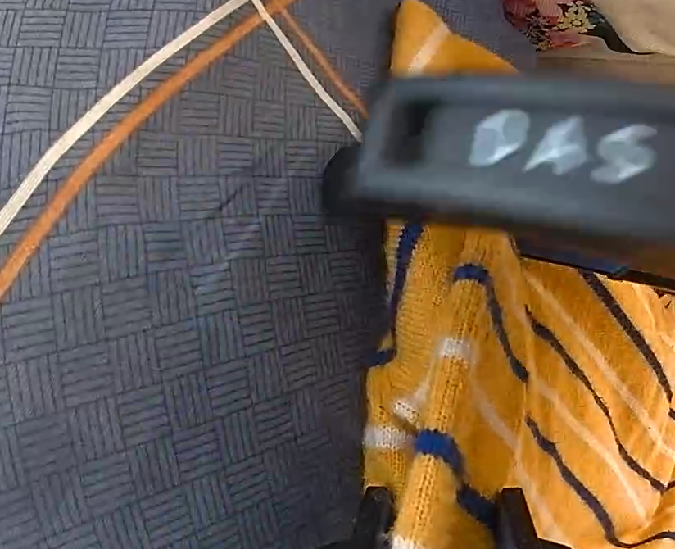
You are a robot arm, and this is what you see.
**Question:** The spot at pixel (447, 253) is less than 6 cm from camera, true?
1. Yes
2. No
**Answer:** 2.

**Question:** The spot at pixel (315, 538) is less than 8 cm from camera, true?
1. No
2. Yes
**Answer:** 1.

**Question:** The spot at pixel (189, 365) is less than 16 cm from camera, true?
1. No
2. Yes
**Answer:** 2.

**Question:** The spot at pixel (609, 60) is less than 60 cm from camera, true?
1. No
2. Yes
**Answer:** 2.

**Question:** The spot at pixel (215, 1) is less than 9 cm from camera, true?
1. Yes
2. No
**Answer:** 2.

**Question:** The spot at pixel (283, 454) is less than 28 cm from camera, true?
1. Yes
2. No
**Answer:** 1.

